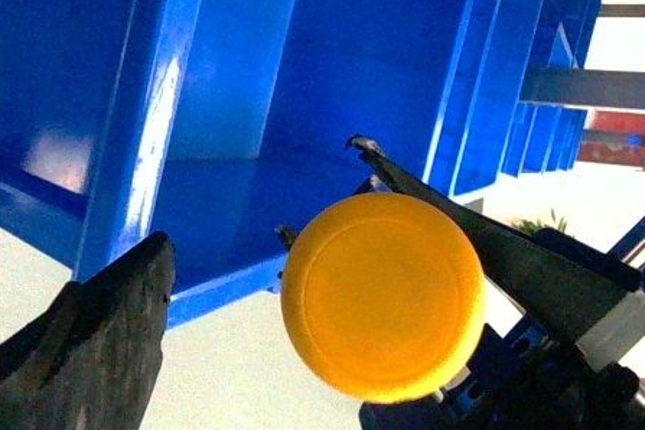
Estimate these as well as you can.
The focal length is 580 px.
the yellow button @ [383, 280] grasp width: 3.8 centimeters.
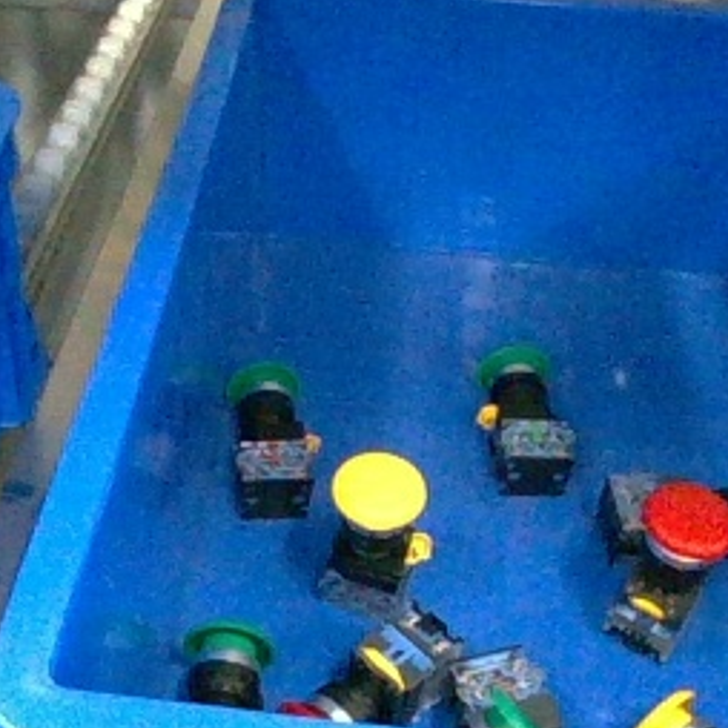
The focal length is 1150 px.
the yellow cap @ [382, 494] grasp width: 4.1 centimeters.
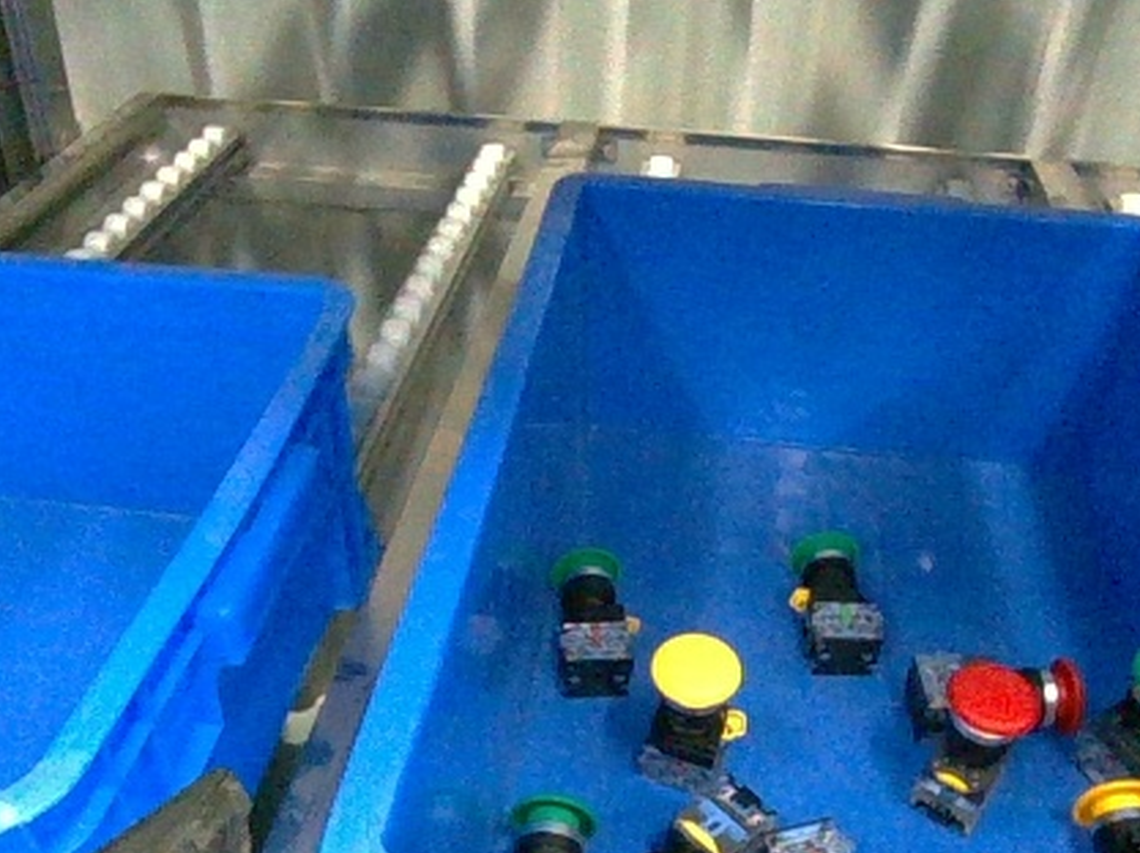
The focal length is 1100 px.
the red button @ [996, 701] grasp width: 4.2 centimeters.
